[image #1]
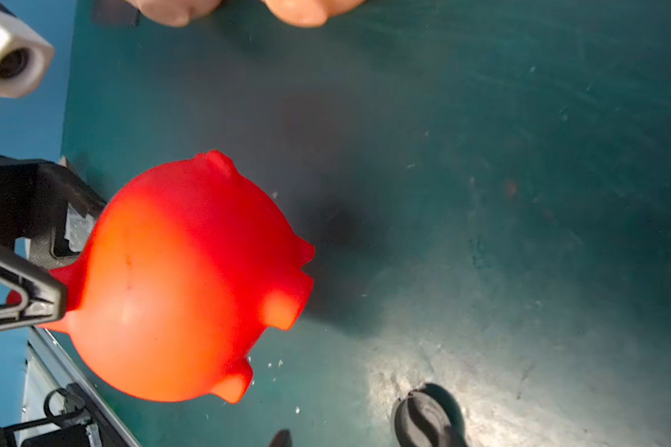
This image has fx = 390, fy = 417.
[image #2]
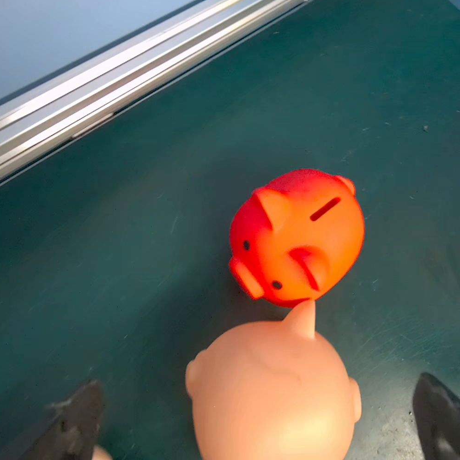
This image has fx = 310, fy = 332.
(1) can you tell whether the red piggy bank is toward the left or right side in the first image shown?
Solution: left
